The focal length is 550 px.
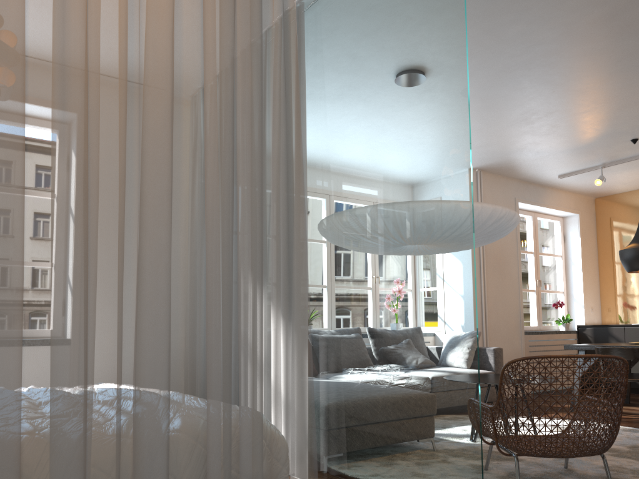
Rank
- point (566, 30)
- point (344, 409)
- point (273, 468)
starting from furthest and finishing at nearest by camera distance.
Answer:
point (566, 30) → point (344, 409) → point (273, 468)

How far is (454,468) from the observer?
86.3 inches

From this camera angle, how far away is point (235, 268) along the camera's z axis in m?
1.67

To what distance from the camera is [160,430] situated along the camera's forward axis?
1.37 metres

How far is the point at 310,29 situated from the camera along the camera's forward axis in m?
3.40

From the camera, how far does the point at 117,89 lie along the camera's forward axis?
147 centimetres

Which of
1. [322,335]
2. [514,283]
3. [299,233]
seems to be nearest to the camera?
[299,233]

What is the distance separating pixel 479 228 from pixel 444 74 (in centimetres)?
146

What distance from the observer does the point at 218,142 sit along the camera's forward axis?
160 cm

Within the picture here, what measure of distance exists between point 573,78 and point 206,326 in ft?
13.0

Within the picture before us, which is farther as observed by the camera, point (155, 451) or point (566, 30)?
point (566, 30)

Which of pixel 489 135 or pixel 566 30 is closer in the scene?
pixel 566 30

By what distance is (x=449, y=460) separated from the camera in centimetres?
222

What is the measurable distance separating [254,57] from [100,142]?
558 millimetres

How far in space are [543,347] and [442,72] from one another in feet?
18.7

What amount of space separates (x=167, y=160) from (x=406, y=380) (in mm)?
1516

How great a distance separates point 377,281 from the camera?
2.69 m

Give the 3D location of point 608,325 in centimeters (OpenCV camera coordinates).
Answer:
(384, 115, 730)

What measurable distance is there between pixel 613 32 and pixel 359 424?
10.0 ft

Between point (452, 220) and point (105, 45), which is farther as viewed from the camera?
point (452, 220)

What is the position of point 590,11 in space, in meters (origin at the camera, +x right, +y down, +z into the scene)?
(1.67, -1.40, 3.51)

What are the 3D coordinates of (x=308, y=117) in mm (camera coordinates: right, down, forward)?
(-65, -717, 3333)

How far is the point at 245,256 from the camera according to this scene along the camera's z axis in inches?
63.0
